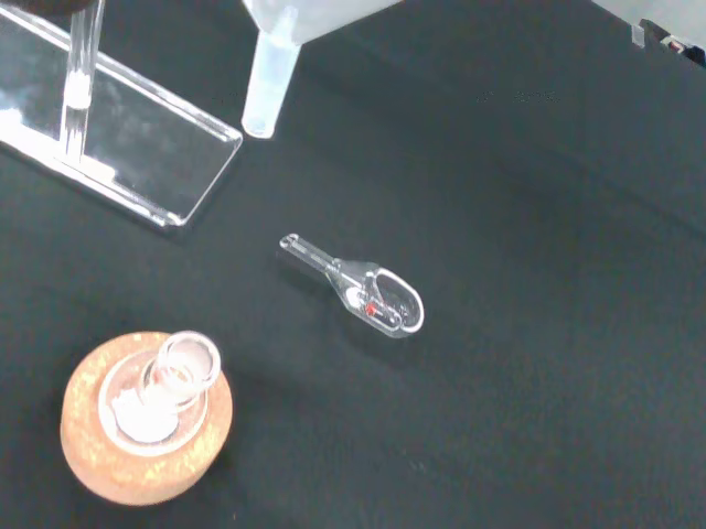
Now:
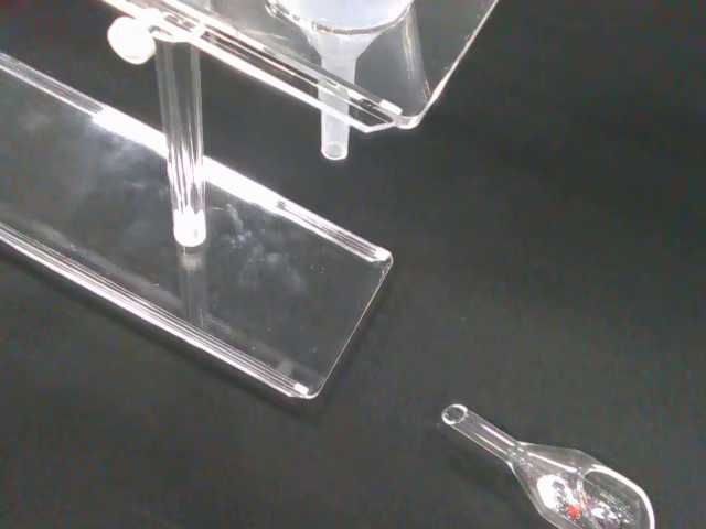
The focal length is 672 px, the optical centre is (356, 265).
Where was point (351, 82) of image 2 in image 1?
out of view
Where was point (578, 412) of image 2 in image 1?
[376, 252]
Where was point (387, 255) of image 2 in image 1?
[238, 135]
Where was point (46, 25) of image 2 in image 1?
out of view
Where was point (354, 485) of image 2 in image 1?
[212, 283]
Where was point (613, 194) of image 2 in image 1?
[408, 118]
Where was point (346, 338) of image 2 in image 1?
[206, 188]
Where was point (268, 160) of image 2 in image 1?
[141, 56]
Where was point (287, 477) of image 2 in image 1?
[159, 274]
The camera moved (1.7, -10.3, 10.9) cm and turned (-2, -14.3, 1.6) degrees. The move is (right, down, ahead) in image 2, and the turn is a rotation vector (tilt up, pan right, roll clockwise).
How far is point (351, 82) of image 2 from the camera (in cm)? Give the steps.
Match in image 1: out of view, so can't triangulate
Estimated depth: about 17.7 cm
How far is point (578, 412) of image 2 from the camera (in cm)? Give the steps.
Match in image 1: (376, 252)
Lens distortion: small
Corrected for the turn = (376, 252) rotated by (2, 14.3, -1.6) degrees = (548, 224)
Disparity in y = 224 - 412 = -188 px
Pixels from centre = 224 - 265 = -41 px
Depth = (focal length * move down - pixels from centre * move ahead) / disparity = (672 * (-10.3) - (-41) * 10.9) / (-188) = (-6921.6 - (-446.9)) / (-188) = -6474.7 / (-188) = 34.4 cm
